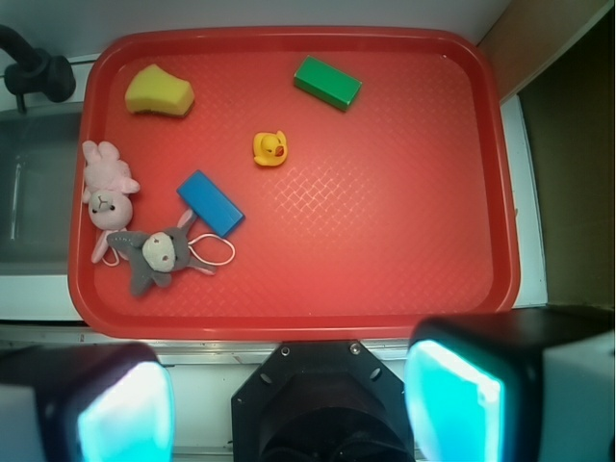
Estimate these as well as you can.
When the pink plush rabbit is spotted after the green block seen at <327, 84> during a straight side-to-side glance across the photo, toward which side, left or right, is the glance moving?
left
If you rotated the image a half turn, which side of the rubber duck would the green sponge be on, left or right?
right
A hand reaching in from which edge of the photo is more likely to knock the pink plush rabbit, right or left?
left
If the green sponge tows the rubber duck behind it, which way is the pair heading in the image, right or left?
left
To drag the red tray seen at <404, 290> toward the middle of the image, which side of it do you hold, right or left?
left
